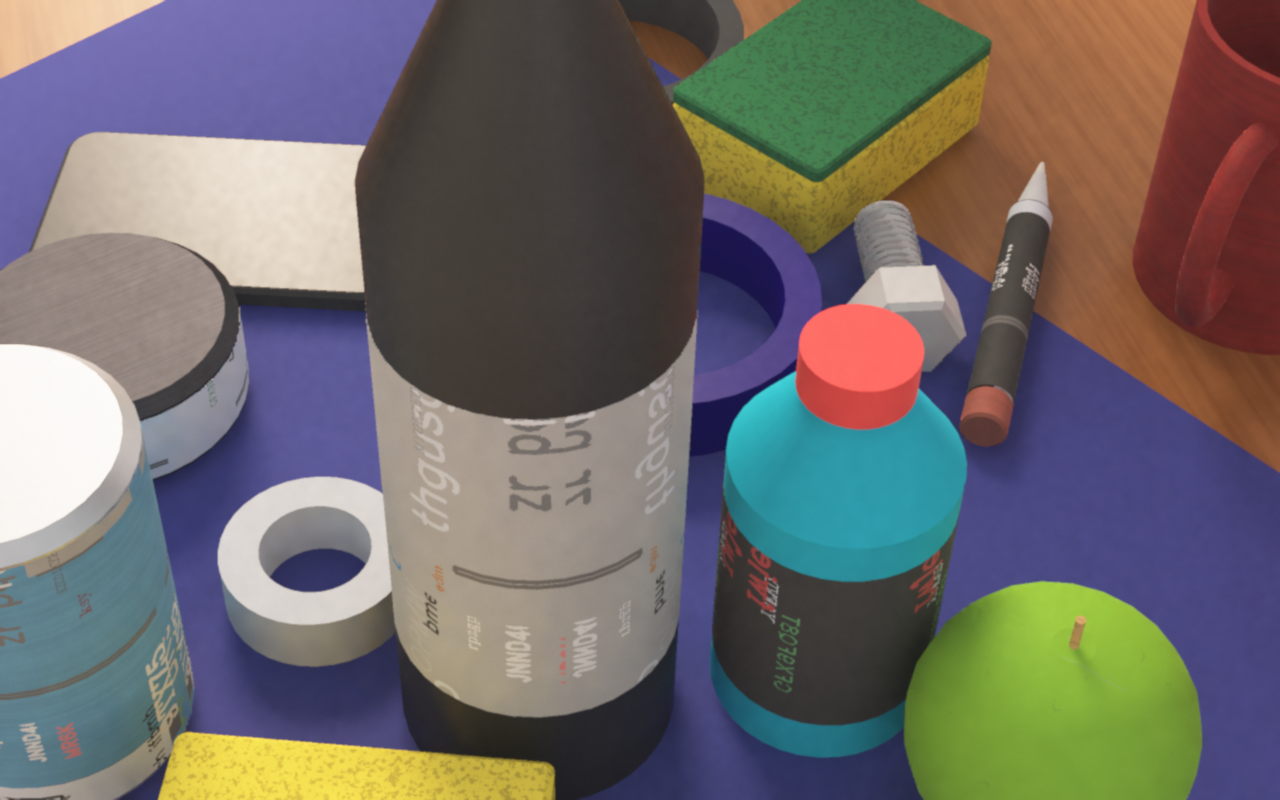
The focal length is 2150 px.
Can you tell how far the bolt at <905, 280> is from the camera?
0.676 m

The bottle at <834, 539> — depth?
0.525 m

Find the depth of point <721, 93>.
0.728 m

